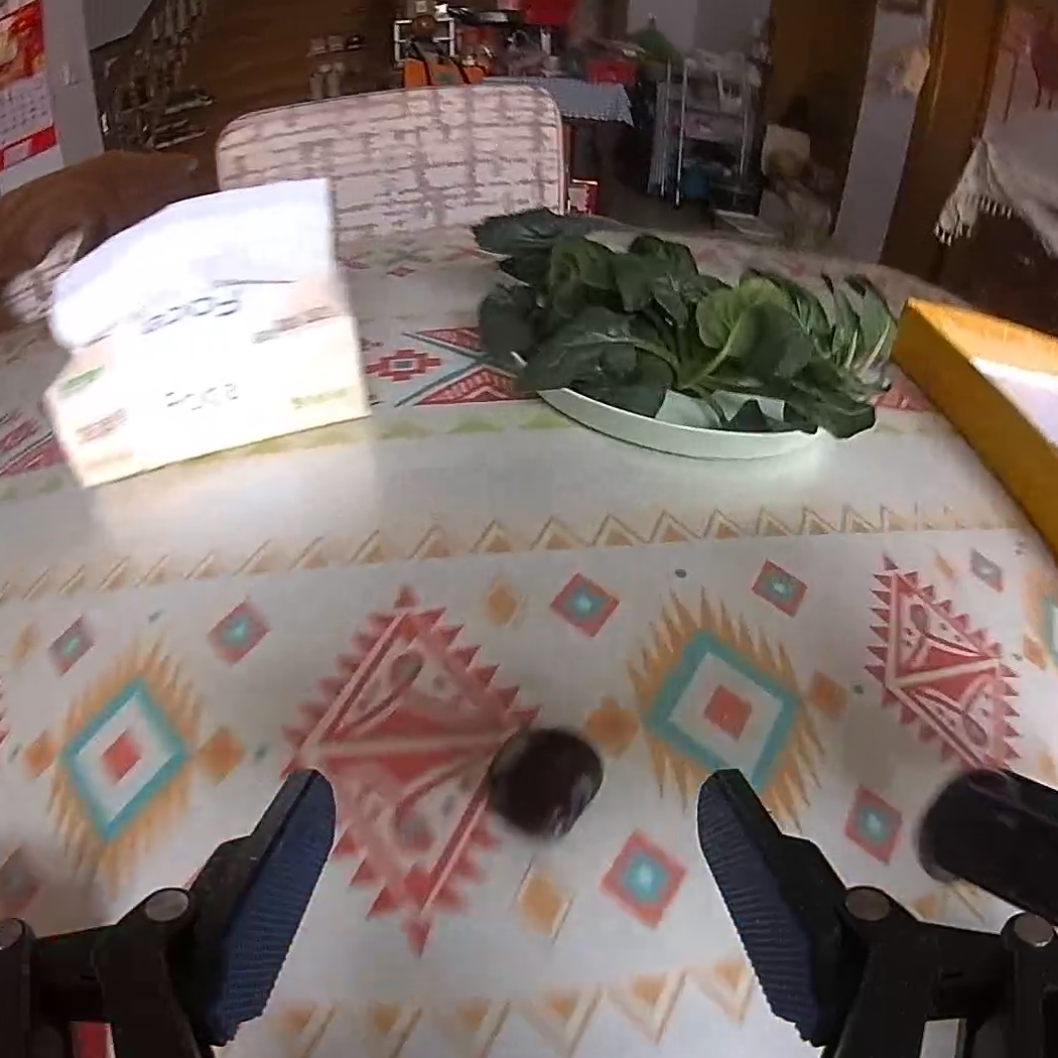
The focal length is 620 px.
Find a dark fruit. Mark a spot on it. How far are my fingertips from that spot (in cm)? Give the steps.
Where the fingertips would meet: pixel (516, 775), depth ≈ 13.1 cm
Dark fruit: pixel (545, 778), depth ≈ 14.0 cm
Forward = object depth - fingertip depth = 14.0 - 13.1 = 0.9 cm
Right of the fingertips ≈ 0.7 cm
Down from the fingertips ≈ 0.3 cm
Distance = √(forward² + right² + down²) = √(0.9² + 0.7² + 0.3²) = 1.2 cm
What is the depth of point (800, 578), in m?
0.209
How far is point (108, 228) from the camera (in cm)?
50.2
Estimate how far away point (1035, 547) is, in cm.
22.8
